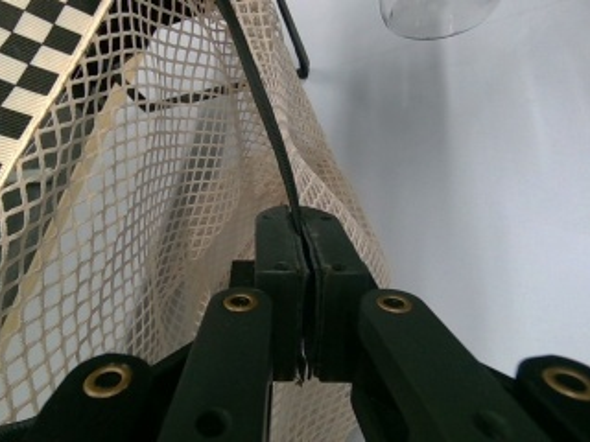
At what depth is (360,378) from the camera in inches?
3.17

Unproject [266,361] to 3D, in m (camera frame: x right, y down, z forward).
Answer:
(-0.005, 0.022, 0.061)

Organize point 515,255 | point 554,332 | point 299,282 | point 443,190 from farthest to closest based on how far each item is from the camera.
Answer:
1. point 443,190
2. point 515,255
3. point 554,332
4. point 299,282

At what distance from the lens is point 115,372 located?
0.200ft

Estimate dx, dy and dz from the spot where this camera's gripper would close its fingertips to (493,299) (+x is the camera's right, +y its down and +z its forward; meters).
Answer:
(0.107, 0.035, 0.112)

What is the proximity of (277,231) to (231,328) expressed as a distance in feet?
0.17

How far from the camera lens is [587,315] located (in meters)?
0.21

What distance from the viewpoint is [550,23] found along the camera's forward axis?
303 mm

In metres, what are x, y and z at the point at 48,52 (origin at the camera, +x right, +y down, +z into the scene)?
(-0.081, -0.055, 0.124)

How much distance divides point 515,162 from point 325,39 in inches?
8.70

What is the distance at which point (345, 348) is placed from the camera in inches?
3.39

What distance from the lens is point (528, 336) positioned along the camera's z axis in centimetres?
21.2

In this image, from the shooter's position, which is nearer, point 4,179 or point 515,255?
point 4,179

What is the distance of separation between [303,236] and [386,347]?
0.165 ft

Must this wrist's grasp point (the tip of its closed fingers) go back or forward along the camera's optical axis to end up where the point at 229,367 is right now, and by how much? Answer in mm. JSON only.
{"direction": "back", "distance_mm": 54}

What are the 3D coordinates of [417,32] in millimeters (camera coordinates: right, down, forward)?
(103, -161, 349)

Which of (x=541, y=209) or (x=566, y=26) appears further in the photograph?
(x=566, y=26)

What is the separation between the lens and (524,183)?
0.25 m

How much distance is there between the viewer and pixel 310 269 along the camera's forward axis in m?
0.09

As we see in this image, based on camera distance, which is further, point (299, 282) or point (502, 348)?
point (502, 348)

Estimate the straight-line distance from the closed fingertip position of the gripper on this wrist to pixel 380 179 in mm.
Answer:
189

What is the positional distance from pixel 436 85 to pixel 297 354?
0.28m

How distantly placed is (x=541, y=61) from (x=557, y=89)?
0.03m

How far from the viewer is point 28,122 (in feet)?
0.37

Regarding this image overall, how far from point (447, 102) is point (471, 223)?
0.334 feet

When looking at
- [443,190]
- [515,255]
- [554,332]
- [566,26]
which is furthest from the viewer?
[566,26]

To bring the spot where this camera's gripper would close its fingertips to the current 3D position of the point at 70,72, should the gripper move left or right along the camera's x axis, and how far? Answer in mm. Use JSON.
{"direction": "left", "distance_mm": 74}
